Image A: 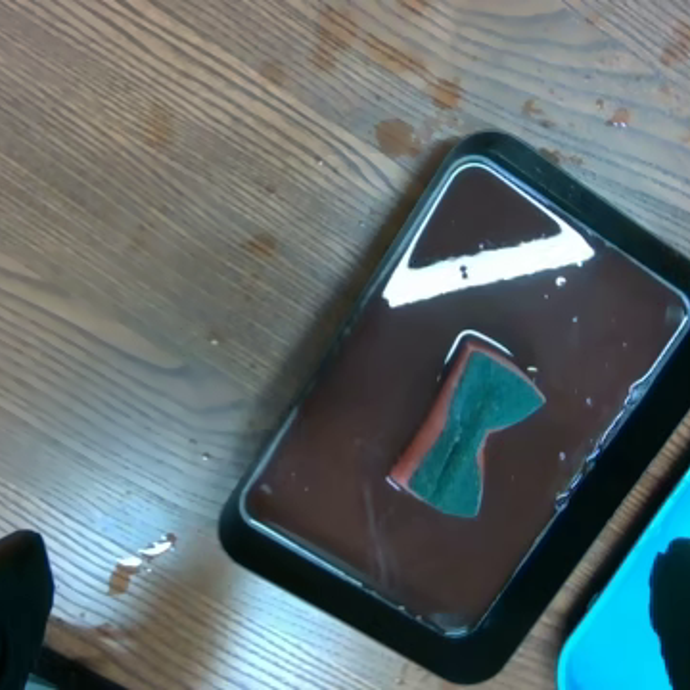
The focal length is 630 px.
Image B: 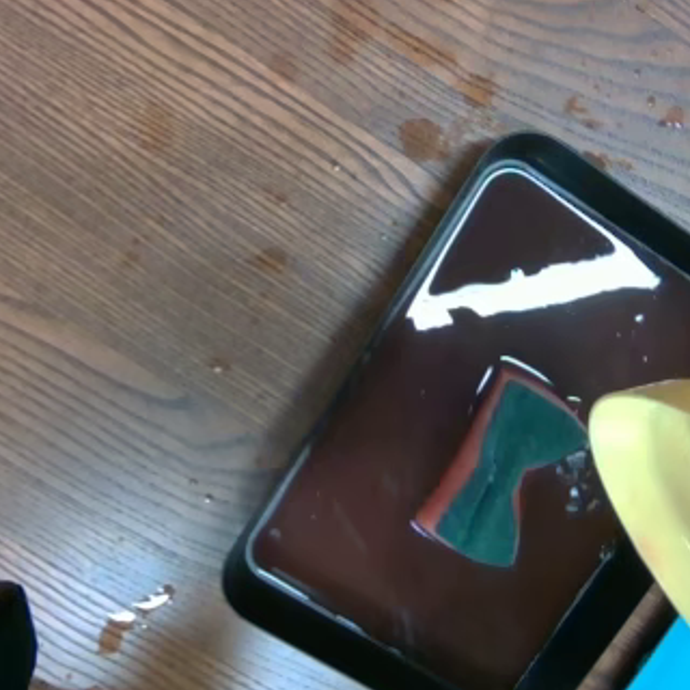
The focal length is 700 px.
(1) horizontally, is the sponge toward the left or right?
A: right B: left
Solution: A: right
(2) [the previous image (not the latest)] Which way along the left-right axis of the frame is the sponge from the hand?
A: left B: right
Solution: B: right
